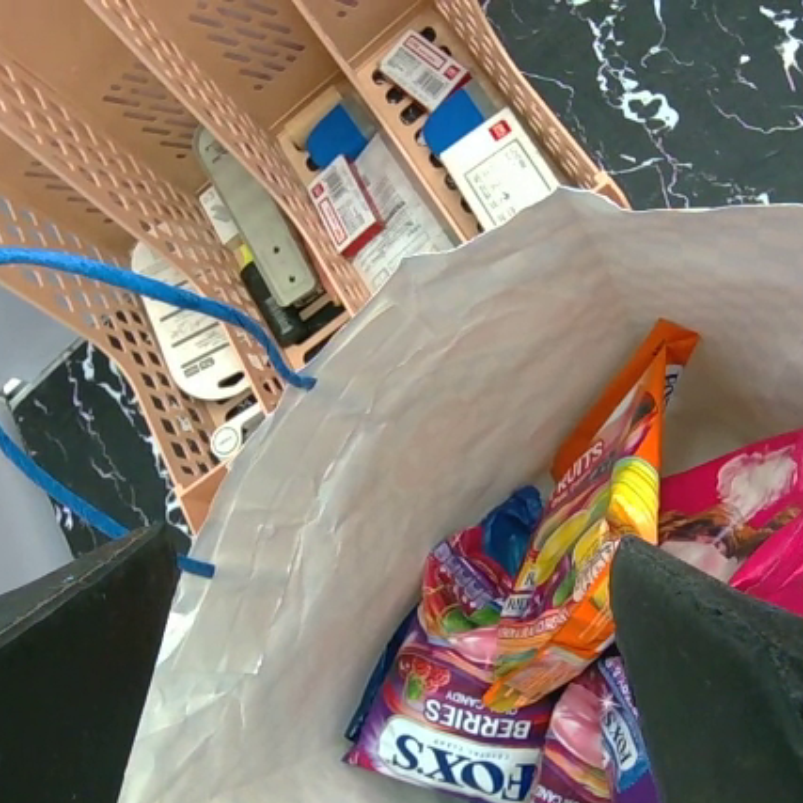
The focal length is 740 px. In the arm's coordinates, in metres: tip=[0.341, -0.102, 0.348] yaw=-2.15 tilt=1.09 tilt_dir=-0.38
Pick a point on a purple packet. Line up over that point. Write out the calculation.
Purple packet: pixel (467, 724)
Going straight down, the gripper lands at: (548, 571)
Error right in the image ≈ -0.048 m
Error up in the image ≈ -0.072 m
Image right, in the arm's axes = (cos(yaw), sin(yaw)) = (cos(-2.15), sin(-2.15)) = (-0.547, -0.837)
Image up, in the arm's axes = (-sin(yaw), cos(yaw)) = (0.837, -0.547)
Move = error right · image right + error up · image up = -0.048 · (-0.547, -0.837) + (-0.072) · (0.837, -0.547) = (-0.034, 0.080) m
New position = tip + move = (0.341, -0.102) + (-0.034, 0.080) = (0.307, -0.022) m
Distance to move = √((-0.034)² + 0.080²) = 0.087 m
Lined up to begin with (within 0.02 m)? 0.087 ≥ 0.02, so no
